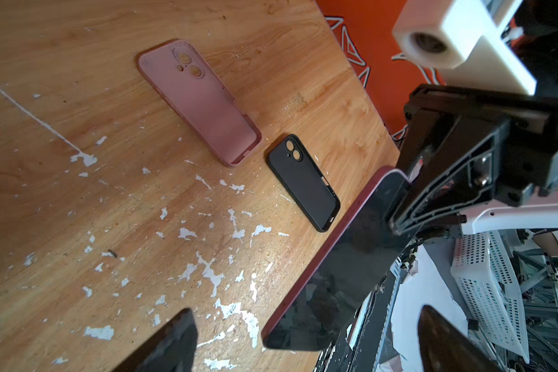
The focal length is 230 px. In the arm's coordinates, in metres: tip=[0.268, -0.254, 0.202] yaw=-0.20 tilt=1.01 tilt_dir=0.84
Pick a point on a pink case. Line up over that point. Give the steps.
Pink case: pixel (384, 171)
Where the gripper would land: (184, 296)
Error right in the picture: about 0.054 m
Error up in the picture: about 0.074 m
Picture right, in the arm's axes = (cos(yaw), sin(yaw)) = (cos(-0.20), sin(-0.20)) = (0.980, -0.199)
Picture up, in the arm's axes = (-sin(yaw), cos(yaw)) = (0.199, 0.980)
Move = error right * picture right + error up * picture up = 0.054 * (0.980, -0.199) + 0.074 * (0.199, 0.980) = (0.068, 0.062) m
Goal = tip + move = (0.268, -0.254) + (0.068, 0.062) = (0.336, -0.192) m
Distance to move = sqrt(0.068^2 + 0.062^2) = 0.092 m
Already lined up (within 0.02 m)? 0.092 >= 0.02, so no
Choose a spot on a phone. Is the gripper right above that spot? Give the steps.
Phone: pixel (173, 67)
Where the gripper would land: (184, 296)
Error right in the picture: about -0.054 m
Error up in the picture: about 0.240 m
Picture right, in the arm's axes = (cos(yaw), sin(yaw)) = (cos(-0.20), sin(-0.20)) = (0.980, -0.199)
Picture up, in the arm's axes = (-sin(yaw), cos(yaw)) = (0.199, 0.980)
Move = error right * picture right + error up * picture up = -0.054 * (0.980, -0.199) + 0.240 * (0.199, 0.980) = (-0.005, 0.246) m
Goal = tip + move = (0.268, -0.254) + (-0.005, 0.246) = (0.263, -0.008) m
Distance to move = sqrt((-0.005)^2 + 0.246^2) = 0.246 m
Lined up (within 0.02 m)? 0.246 >= 0.02, so no
